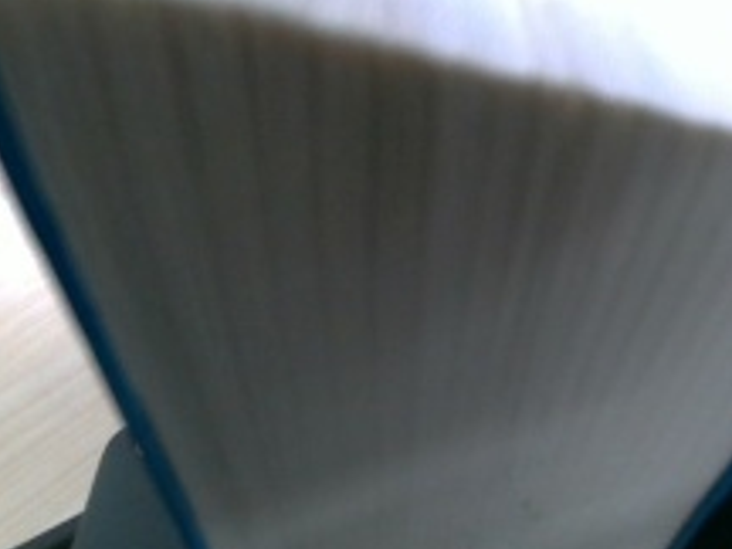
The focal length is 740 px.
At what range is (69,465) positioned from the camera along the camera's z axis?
282 mm

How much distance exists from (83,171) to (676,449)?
0.159 ft

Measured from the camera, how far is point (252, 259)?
1.65 inches

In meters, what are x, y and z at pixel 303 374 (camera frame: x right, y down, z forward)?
(-0.004, 0.006, 0.047)

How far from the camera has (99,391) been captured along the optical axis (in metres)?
0.306

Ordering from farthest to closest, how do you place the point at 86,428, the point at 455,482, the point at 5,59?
the point at 86,428, the point at 455,482, the point at 5,59

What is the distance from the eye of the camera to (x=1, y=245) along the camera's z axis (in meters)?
0.360

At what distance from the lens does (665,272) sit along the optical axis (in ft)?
0.154

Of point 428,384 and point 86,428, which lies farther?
point 86,428

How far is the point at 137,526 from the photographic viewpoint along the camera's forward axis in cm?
6.7

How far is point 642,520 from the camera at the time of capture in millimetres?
65

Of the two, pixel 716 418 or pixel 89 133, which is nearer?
pixel 89 133

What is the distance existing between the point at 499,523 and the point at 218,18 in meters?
0.046

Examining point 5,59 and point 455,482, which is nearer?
point 5,59

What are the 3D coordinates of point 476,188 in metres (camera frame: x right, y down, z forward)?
(0.006, -0.005, 0.042)

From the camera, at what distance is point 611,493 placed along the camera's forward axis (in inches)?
2.40

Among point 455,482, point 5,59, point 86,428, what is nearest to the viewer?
point 5,59

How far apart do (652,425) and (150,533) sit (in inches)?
1.73

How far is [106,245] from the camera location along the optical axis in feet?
0.132

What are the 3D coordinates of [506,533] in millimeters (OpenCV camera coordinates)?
(12, 22, 62)

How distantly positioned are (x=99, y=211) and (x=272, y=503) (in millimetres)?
26

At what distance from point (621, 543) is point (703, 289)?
0.030 meters

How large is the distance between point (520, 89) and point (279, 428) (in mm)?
27
